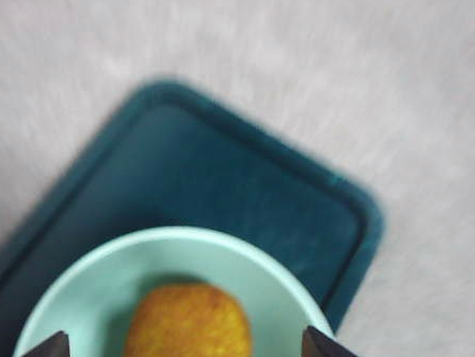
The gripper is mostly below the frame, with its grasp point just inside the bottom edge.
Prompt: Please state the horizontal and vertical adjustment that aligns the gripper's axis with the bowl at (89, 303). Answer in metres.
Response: It's 0.045 metres to the left and 0.037 metres down.

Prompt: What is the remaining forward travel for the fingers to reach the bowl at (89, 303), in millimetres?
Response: Something like 85 millimetres.

